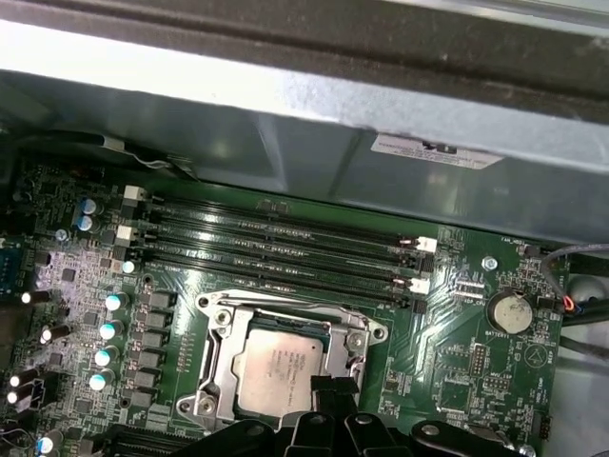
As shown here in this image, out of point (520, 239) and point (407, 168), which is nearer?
point (407, 168)

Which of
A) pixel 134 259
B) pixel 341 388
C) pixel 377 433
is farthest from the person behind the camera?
pixel 134 259

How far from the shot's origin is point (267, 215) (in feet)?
0.657

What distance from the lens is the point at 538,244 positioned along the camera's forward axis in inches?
7.86

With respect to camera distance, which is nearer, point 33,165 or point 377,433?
point 377,433

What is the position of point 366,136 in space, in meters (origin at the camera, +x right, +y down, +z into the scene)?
(0.015, -0.023, 0.091)

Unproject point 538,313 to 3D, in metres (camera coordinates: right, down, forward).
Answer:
(0.125, 0.043, 0.200)

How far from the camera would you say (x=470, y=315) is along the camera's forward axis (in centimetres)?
19.9

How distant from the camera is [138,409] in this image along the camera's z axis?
19.8 centimetres

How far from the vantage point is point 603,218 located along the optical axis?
134 mm

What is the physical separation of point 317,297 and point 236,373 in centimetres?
5.7

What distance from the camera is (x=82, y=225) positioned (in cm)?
19.4

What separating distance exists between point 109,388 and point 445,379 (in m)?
0.178

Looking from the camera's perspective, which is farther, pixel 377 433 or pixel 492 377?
pixel 492 377

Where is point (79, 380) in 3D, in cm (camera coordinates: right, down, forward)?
(-12.0, 7.8, 19.9)

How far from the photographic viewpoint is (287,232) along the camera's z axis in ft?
0.655

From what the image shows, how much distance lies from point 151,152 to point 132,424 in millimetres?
142

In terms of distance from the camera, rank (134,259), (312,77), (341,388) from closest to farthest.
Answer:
(312,77), (341,388), (134,259)

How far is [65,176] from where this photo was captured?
0.204m

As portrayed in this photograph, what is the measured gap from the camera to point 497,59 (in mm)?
52

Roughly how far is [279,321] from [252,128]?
11.3cm

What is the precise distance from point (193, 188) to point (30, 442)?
15.9 cm

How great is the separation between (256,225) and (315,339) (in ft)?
0.218
